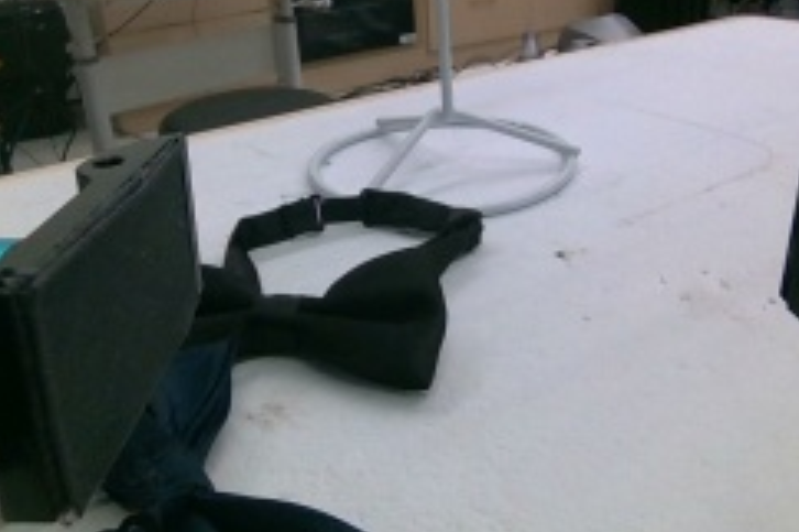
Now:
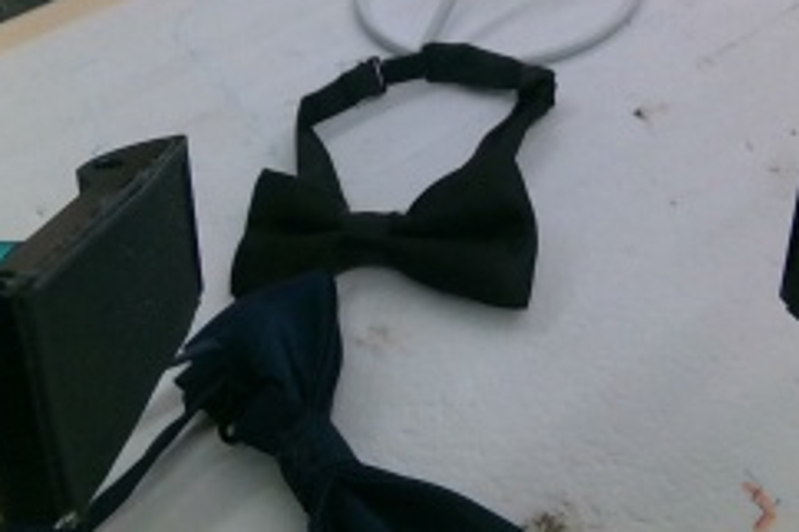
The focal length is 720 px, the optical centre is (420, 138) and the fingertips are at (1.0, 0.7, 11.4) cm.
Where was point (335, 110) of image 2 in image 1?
[271, 239]
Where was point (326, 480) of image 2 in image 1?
[176, 498]
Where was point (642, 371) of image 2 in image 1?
[542, 450]
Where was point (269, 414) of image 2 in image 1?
[133, 448]
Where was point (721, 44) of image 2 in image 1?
[641, 211]
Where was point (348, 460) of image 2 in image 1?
[204, 486]
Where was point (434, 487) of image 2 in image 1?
[295, 504]
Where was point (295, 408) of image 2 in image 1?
[163, 435]
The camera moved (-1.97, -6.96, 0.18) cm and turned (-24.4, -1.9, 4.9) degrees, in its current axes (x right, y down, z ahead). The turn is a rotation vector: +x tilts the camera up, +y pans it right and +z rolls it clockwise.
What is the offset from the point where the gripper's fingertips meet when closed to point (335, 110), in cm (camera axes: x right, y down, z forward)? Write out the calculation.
Same point in image 1: (271, 239)
Lens distortion: small
Corrected for the turn = (271, 239) rotated by (24.4, 1.9, -4.9) degrees = (288, -61)
Disparity in y = -61 - 110 = -171 px
Pixels from centre = -61 - 138 = -199 px
Depth = (focal length * move down - pixels from centre * move ahead) / disparity = (720 * (-6.96) - (-199) * 0.18) / (-171) = (-5011.2 - (-35.82)) / (-171) = -4975.38 / (-171) = 29.1 cm
Right of the camera = (x - centre x) * depth / focal length = (335 - 420) * 29.1 / 720 = -3.4 cm
Down from the camera = (y - centre y) * depth / focal length = (110 - 138) * 29.1 / 720 = -1.1 cm
Offset = (right, down, depth) - fingertips = (-3.4, -1.1, 29.1) - (1.0, 0.7, 11.4) = (-4.4, -1.8, 17.7) cm
Would closing now pinch that exact spot? no
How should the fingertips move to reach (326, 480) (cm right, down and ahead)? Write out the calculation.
Same point in image 1: (176, 498)
Lens distortion: small
Corrected for the turn = (176, 498) rotated by (24.4, 1.9, -4.9) degrees = (243, 180)
Disparity in y = 180 - 480 = -300 px
Pixels from centre = 180 - 138 = 42 px
Depth = (focal length * move down - pixels from centre * move ahead) / disparity = (720 * (-6.96) - 42 * 0.18) / (-300) = (-5011.2 - 7.56) / (-300) = -5018.76 / (-300) = 16.7 cm
Right of the camera = (x - centre x) * depth / focal length = (326 - 420) * 16.7 / 720 = -2.2 cm
Down from the camera = (y - centre y) * depth / focal length = (480 - 138) * 16.7 / 720 = 7.9 cm
Offset = (right, down, depth) - fingertips = (-2.2, 7.9, 16.7) - (1.0, 0.7, 11.4) = (-3.2, 7.2, 5.3) cm
Would closing now pinch that exact spot? no
